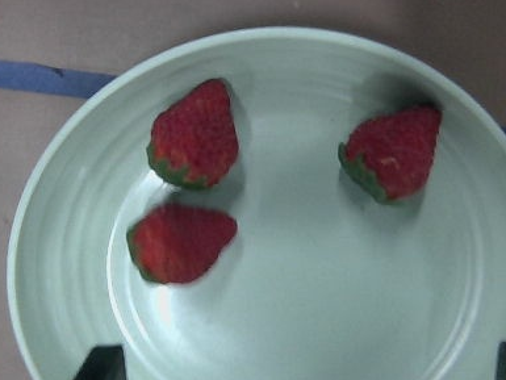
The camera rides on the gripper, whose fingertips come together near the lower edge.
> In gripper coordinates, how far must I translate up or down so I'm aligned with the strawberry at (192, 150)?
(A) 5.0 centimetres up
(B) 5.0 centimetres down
A
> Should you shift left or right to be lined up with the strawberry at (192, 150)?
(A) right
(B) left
B
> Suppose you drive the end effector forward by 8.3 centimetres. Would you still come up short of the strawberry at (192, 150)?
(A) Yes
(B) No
B
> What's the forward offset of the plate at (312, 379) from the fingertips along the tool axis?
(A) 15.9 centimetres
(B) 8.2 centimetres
B
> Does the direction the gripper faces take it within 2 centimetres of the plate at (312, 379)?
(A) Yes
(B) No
B
